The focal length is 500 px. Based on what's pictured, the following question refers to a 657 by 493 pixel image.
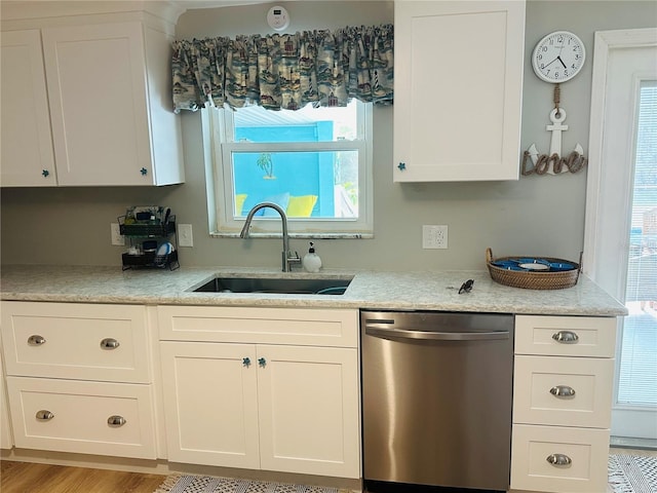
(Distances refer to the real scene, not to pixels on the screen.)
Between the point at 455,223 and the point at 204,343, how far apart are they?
50.8 inches

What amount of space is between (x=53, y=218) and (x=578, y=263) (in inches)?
108

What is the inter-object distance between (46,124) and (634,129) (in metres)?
2.72

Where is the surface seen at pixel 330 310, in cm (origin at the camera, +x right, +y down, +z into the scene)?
(1, 26, 204)

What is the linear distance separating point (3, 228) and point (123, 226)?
34.4 inches

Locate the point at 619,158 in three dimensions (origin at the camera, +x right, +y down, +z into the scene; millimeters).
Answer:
(1329, -401, 2305)

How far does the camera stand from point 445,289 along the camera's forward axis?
2.15 metres

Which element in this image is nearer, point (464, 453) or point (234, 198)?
point (464, 453)

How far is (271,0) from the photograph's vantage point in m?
2.39

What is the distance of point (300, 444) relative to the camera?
2.16 m

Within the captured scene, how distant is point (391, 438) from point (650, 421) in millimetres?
1385

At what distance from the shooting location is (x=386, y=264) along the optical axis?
254cm

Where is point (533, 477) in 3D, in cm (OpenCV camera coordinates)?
(82, 93, 203)

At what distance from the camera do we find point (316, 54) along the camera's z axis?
234cm

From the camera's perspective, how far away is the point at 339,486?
222cm

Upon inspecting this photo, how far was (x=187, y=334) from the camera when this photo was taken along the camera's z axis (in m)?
2.15

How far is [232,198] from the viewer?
2.71 meters

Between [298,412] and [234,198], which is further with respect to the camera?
[234,198]

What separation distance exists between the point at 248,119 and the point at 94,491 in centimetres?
191

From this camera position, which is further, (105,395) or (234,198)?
(234,198)

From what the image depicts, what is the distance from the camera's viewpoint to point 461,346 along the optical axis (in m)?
1.97
